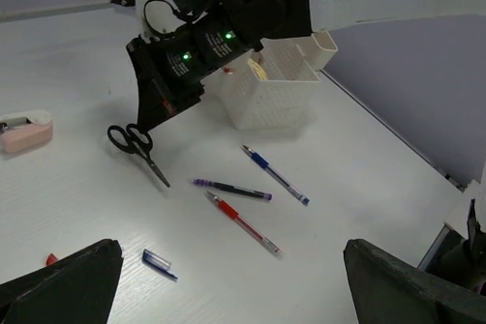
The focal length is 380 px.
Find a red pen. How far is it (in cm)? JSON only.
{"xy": [242, 222], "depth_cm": 50.4}
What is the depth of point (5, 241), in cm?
38.4
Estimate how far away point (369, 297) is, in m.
0.123
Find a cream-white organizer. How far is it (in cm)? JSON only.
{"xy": [273, 103], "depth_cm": 58.6}
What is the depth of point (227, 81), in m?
0.583
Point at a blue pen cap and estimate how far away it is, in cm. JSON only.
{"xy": [159, 264], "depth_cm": 42.7}
